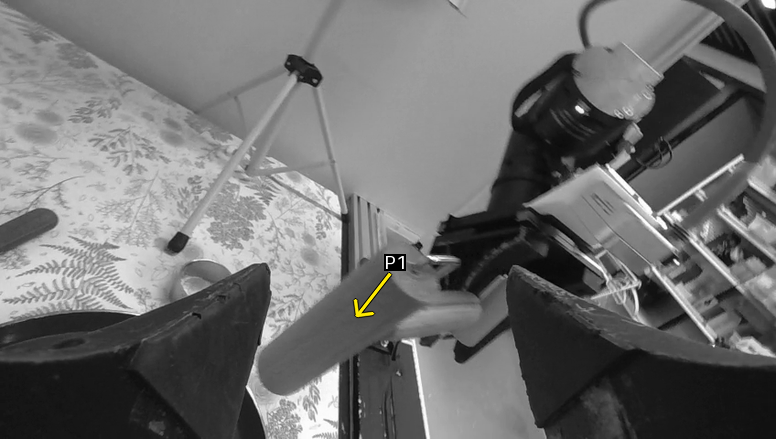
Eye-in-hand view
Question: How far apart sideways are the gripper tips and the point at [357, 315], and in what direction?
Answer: 0.012 m left

